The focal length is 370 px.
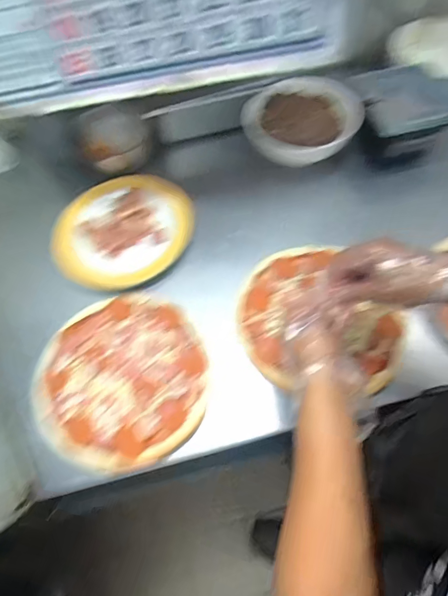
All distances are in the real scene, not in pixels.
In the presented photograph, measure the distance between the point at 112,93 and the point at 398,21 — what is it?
0.900 meters

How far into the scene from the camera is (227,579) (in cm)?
120.0

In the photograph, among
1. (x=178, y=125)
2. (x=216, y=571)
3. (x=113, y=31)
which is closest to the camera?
(x=113, y=31)

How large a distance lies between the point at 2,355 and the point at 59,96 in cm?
41.4

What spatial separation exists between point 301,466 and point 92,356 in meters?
0.351

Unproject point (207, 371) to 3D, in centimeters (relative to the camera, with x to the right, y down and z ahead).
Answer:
(-2.5, 11.2, 56.4)

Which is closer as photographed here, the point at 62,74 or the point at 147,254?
the point at 62,74

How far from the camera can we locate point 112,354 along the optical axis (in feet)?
1.876

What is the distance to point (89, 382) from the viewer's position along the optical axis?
1.807ft

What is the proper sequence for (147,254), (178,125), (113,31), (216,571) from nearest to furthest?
1. (113,31)
2. (147,254)
3. (178,125)
4. (216,571)

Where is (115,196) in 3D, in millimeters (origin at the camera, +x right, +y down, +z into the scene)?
(-203, -191, 699)

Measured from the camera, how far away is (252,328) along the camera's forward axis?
1.893 ft

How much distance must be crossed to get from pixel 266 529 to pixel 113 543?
0.509m

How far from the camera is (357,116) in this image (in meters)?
0.727

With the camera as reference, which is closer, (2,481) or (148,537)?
(2,481)

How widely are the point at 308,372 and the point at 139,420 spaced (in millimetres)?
268

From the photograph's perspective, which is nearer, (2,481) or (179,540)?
(2,481)

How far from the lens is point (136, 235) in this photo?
2.265 ft

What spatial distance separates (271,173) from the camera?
0.913 metres

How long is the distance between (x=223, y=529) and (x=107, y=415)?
955mm

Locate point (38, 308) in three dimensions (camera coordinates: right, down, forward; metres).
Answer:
(-0.329, 0.019, 0.661)

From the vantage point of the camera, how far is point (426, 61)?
79.0 centimetres

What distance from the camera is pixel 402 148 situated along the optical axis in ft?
2.362
